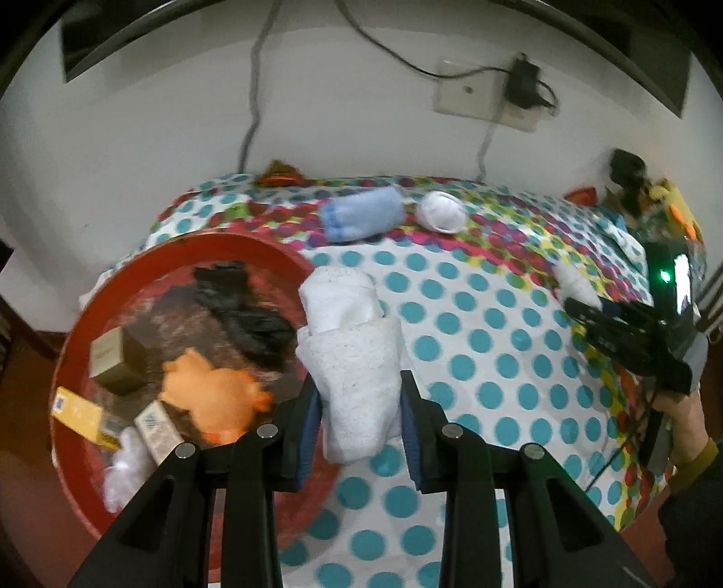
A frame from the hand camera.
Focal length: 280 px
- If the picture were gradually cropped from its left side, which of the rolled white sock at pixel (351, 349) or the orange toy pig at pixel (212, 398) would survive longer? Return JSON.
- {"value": "the rolled white sock"}
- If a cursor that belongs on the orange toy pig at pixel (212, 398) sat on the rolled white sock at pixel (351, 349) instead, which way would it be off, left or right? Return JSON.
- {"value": "right"}
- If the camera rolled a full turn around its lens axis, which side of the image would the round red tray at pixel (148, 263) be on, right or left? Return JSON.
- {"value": "left"}
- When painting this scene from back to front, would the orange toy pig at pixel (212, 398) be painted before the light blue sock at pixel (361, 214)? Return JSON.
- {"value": "no"}
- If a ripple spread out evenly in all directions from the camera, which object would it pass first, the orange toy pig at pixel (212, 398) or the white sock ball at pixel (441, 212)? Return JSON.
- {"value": "the orange toy pig"}
